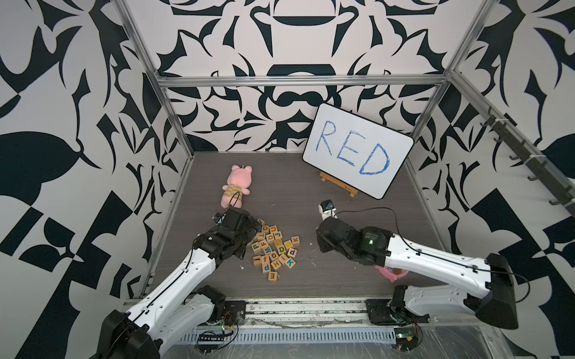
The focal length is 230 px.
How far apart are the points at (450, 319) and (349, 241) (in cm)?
53.0
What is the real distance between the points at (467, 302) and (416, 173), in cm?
82.8
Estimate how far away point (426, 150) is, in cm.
109.5
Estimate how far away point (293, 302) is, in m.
0.79
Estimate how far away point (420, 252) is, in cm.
47.6
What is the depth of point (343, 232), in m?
0.55
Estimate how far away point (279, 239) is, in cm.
89.4
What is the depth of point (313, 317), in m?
0.75
